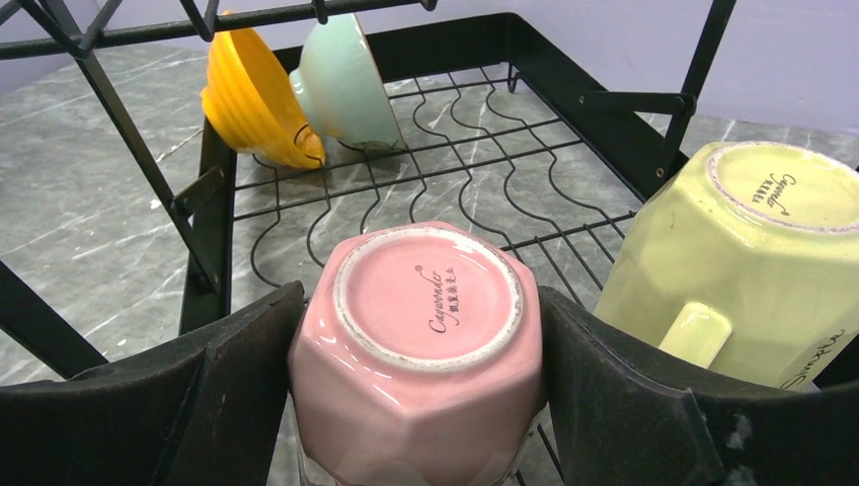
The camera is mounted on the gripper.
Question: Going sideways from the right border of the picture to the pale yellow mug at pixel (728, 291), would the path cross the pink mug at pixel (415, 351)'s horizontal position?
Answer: no

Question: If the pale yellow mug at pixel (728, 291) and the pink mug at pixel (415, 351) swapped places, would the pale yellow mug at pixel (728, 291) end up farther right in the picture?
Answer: no

